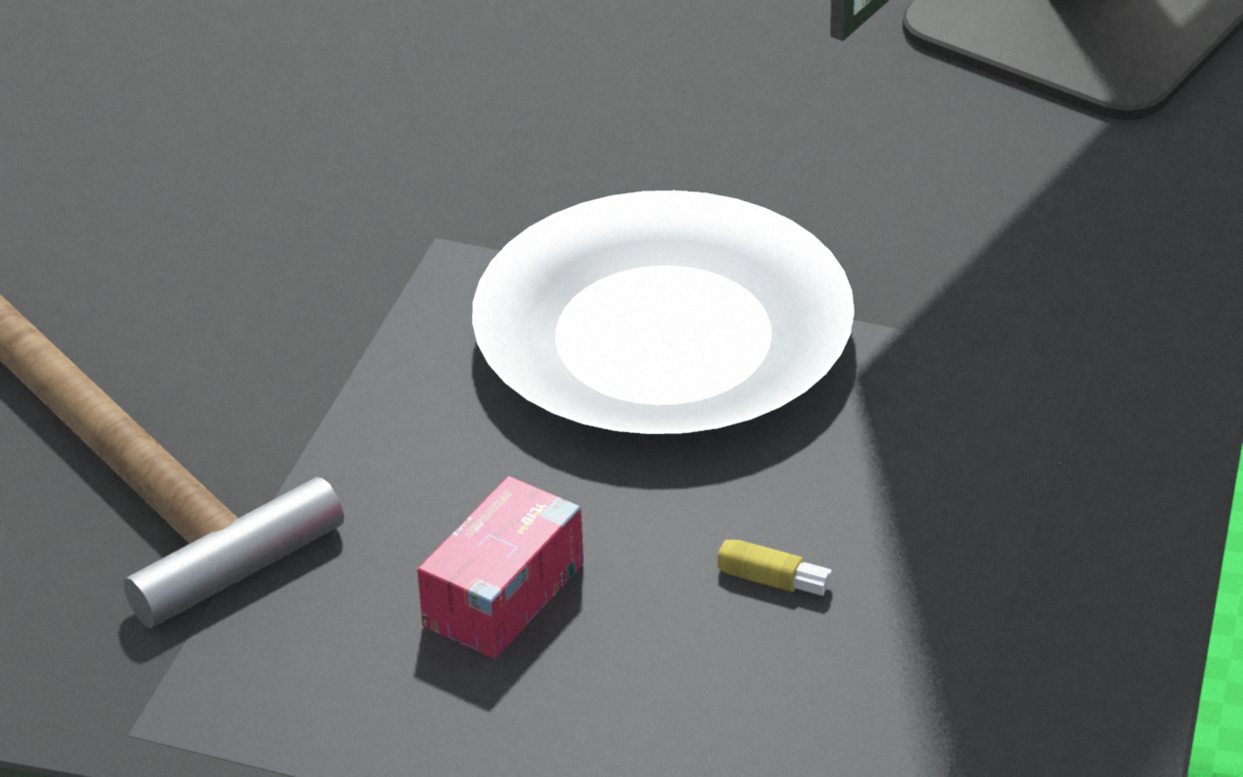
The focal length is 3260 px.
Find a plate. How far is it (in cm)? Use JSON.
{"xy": [662, 312], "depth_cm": 172.2}
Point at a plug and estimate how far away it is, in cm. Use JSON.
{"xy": [771, 567], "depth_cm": 156.0}
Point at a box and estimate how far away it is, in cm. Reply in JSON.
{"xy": [501, 566], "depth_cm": 152.9}
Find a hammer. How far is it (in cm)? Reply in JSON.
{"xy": [166, 487], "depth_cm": 159.9}
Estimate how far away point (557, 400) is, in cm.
165.0
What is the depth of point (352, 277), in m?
1.758
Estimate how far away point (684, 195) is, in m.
1.769
